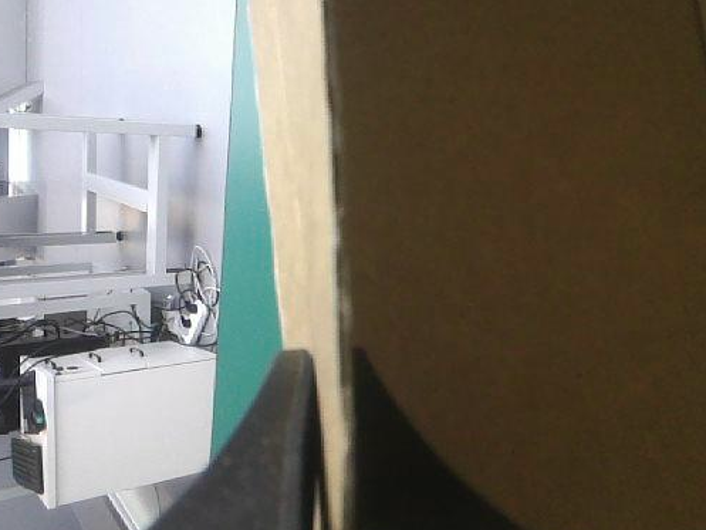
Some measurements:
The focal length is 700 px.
what is distance of the point at (456, 527) to the camera
In centimetres, please. A rough figure will do. Format: JSON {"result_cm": 7}
Along the viewing direction, how far away is the point at (257, 505), in centimetres? A rough figure will do. Format: JSON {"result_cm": 7}
What distance separates the point at (297, 465) from the camera, in centimetres? A rough figure will do. Format: JSON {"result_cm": 8}
Could you check if the point at (482, 516) is closer to the camera than 3cm? Format: JSON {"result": false}
Distance of the point at (469, 522) from the lens, in centimetres? A rough figure will do. Format: JSON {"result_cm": 7}
What is the depth value of the point at (263, 448), in centimetres? A rough figure will do. Format: JSON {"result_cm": 9}
So is the point at (344, 434) further from the camera than 6.1cm, would you say? Format: JSON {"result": true}
